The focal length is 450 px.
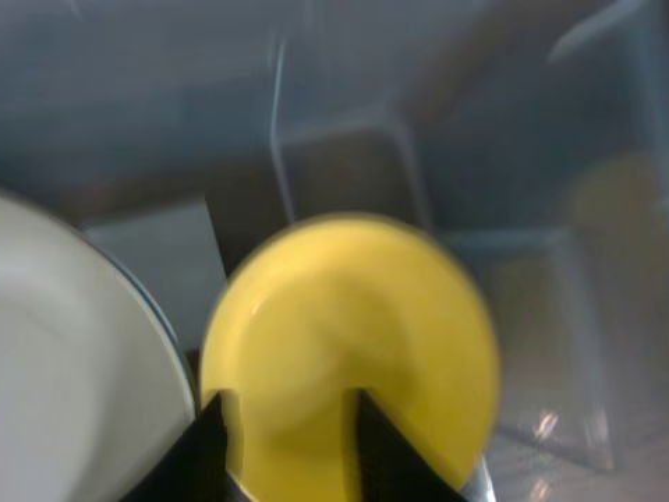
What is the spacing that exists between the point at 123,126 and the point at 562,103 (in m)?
0.258

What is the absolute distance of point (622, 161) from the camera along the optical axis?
29.9 centimetres

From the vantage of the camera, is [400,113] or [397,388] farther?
[400,113]

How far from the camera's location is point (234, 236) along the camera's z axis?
233mm

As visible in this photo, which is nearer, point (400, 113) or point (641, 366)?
point (400, 113)

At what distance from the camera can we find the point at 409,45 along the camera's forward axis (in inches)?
10.48

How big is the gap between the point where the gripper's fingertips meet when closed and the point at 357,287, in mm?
113

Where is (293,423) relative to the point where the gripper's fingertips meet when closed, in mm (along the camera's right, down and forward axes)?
(-9, 43, 106)

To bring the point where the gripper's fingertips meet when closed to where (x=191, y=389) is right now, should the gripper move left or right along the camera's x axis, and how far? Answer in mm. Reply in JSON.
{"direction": "left", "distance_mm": 45}

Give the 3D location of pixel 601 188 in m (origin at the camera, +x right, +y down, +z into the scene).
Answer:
(0.165, -0.038, 0.293)

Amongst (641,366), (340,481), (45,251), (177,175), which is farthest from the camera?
(641,366)

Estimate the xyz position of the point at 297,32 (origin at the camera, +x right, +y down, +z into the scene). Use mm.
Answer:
(-21, -120, 248)

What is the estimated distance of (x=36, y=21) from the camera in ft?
0.707

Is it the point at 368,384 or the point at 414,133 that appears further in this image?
the point at 414,133

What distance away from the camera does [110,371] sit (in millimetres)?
189

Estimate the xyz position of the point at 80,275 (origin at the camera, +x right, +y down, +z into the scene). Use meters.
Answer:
(-0.098, 0.009, 0.166)

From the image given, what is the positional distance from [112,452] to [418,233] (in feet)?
0.615

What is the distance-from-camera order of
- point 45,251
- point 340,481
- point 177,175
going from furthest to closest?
1. point 177,175
2. point 340,481
3. point 45,251

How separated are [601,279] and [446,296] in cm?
14.6

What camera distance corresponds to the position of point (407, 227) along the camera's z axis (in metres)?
0.258

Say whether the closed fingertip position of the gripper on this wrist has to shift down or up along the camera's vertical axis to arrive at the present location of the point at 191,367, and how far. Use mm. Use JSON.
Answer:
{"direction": "down", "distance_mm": 25}

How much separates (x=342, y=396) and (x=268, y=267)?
0.233ft

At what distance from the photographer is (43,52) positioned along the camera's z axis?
0.216 m

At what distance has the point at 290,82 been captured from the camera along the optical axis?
0.245 m

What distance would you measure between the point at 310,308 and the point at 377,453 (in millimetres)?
139

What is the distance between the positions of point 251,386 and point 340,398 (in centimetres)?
4.1

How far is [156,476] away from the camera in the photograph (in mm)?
59
